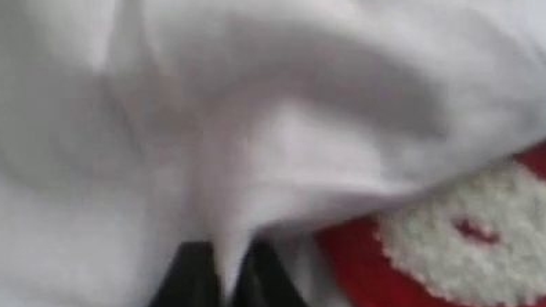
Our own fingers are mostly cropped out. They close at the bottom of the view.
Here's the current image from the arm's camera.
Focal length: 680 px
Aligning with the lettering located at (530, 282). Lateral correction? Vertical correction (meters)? 0.052 to the right / 0.002 up
